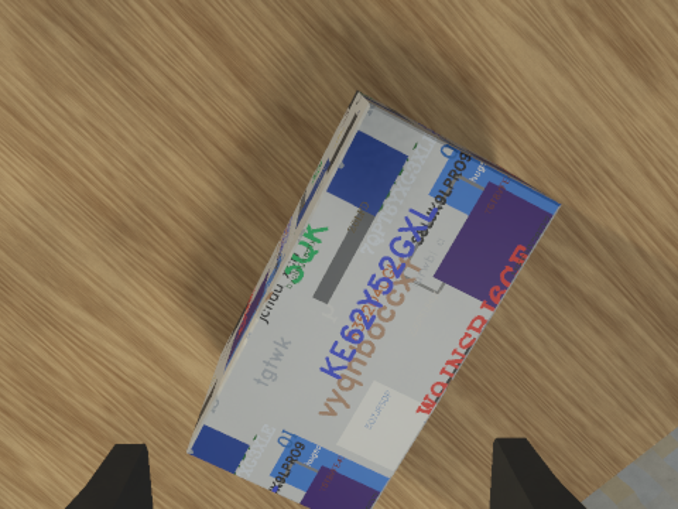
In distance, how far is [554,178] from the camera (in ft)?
0.93

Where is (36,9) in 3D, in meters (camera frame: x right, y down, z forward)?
(-0.116, -0.094, 0.262)

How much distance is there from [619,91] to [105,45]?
20.1 cm

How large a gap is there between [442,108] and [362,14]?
0.156 ft

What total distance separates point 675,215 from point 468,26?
0.379 ft

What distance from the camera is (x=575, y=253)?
293mm

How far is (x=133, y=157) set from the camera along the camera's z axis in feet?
0.91

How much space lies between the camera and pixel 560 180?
0.28 m

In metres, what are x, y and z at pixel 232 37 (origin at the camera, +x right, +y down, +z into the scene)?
(-0.041, -0.084, 0.266)

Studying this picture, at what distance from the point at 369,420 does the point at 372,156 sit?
85 millimetres

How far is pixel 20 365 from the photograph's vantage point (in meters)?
0.30

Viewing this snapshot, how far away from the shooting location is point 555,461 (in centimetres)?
32.0

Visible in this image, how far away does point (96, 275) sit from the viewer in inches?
11.48

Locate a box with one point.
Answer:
[366,310]

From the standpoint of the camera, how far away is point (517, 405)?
312 millimetres
